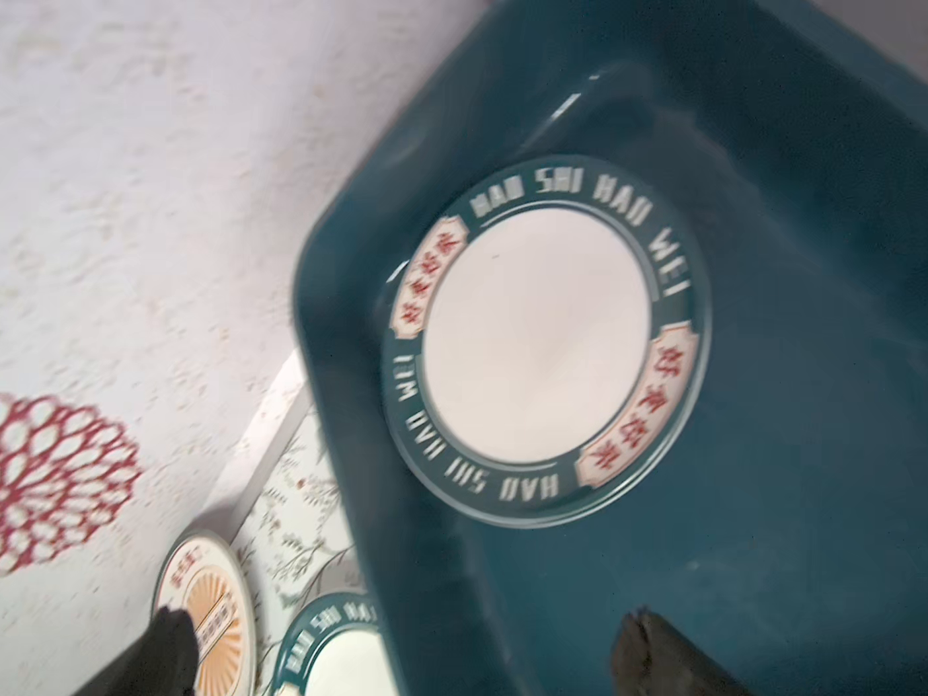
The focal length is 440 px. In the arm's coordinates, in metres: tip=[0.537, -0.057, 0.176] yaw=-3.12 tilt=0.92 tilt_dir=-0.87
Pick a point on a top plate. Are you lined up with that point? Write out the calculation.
Top plate: at (549, 332)
Spot straight below the gripper: (615, 549)
Error right in the picture ≈ -0.020 m
Error up in the picture ≈ 0.103 m
Picture right, in the arm's axes = (cos(yaw), sin(yaw)) = (cos(-3.12), sin(-3.12)) = (-1.000, -0.022)
Picture up, in the arm's axes = (-sin(yaw), cos(yaw)) = (0.022, -1.000)
Move = error right × picture right + error up × picture up = -0.020 × (-1.000, -0.022) + 0.103 × (0.022, -1.000) = (0.022, -0.103) m
Goal = tip + move = (0.537, -0.057) + (0.022, -0.103) = (0.559, -0.160) m
Distance to move = √(0.022² + (-0.103)²) = 0.105 m
Lined up (within 0.02 m)? 0.105 ≥ 0.02, so no
